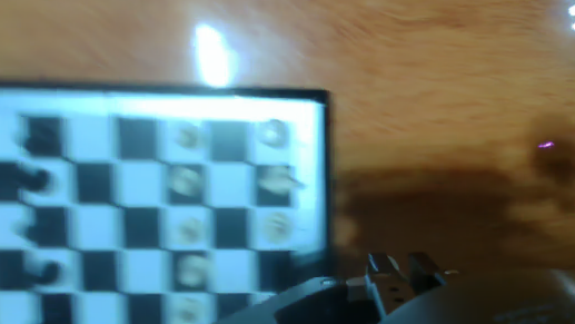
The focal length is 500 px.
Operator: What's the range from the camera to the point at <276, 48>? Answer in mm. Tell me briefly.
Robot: From the lens, the point at <276, 48> is about 272 millimeters away.
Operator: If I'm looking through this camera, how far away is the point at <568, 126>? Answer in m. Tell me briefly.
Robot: The range from the camera to the point at <568, 126> is 0.276 meters.
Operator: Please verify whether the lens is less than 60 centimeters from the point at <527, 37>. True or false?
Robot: true
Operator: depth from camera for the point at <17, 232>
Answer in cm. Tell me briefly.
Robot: The point at <17, 232> is at a depth of 26.7 centimeters.
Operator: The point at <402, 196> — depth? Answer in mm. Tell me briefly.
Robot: From where the picture was taken, the point at <402, 196> is about 279 millimeters away.
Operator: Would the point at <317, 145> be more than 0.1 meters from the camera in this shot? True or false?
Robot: true
